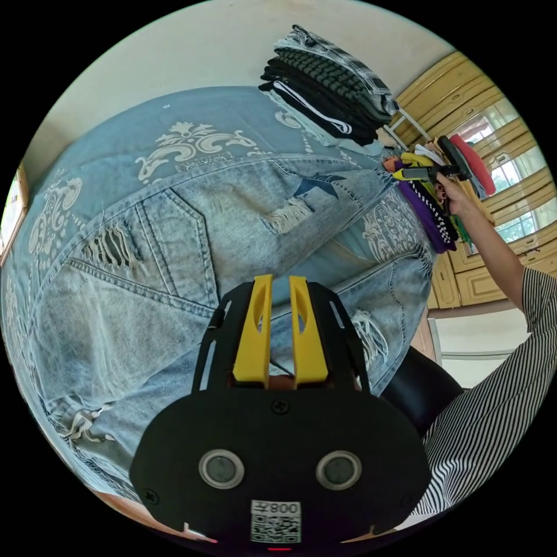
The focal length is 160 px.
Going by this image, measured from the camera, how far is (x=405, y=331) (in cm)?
32.3

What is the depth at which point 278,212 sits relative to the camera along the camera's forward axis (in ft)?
0.932

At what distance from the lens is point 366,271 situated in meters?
0.324

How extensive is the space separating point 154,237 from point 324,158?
464mm

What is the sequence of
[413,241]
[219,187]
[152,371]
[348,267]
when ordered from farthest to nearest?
[413,241], [348,267], [219,187], [152,371]

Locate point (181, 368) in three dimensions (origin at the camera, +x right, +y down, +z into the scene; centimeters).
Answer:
(-13.4, 11.4, 17.8)

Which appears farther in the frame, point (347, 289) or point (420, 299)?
point (420, 299)

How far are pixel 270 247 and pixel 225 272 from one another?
86mm

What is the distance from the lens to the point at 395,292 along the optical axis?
338 millimetres

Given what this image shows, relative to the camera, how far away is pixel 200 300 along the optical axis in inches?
7.93

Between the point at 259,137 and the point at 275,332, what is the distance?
451 mm

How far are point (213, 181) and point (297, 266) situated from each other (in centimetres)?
22.3

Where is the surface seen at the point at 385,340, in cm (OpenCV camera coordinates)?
(22.1, 12.1, 29.1)

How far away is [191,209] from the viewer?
0.230 metres

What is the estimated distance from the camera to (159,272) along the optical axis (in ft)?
0.624

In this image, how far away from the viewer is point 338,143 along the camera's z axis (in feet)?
1.296

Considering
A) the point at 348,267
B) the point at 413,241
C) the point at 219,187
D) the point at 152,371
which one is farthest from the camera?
the point at 413,241

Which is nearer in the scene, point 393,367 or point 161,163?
point 161,163

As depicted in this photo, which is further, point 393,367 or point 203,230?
point 393,367

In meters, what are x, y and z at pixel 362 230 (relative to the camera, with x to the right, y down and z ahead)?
(0.197, -0.127, 0.353)

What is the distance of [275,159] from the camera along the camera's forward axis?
313 millimetres

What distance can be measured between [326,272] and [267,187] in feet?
0.660

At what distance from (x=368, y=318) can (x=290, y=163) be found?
0.384 metres
